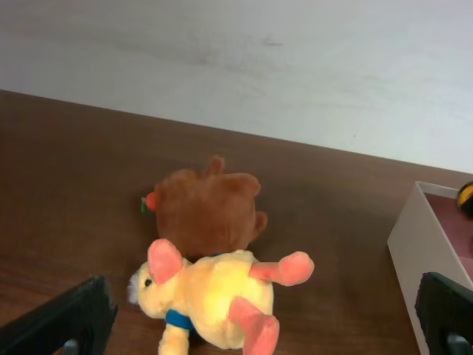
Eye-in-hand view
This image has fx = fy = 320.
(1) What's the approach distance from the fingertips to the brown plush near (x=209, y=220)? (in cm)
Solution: 17.2 cm.
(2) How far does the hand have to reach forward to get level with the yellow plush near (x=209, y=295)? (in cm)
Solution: 9.1 cm.
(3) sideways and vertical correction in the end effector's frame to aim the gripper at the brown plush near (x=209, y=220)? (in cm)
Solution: 5.2 cm to the left, then 8.9 cm down.
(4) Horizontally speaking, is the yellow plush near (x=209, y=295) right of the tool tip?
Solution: Nope.
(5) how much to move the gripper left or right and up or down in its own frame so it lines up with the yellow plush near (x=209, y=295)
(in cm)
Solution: 4.0 cm to the left, then 9.7 cm down.
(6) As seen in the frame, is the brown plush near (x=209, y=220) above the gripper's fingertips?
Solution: Yep.
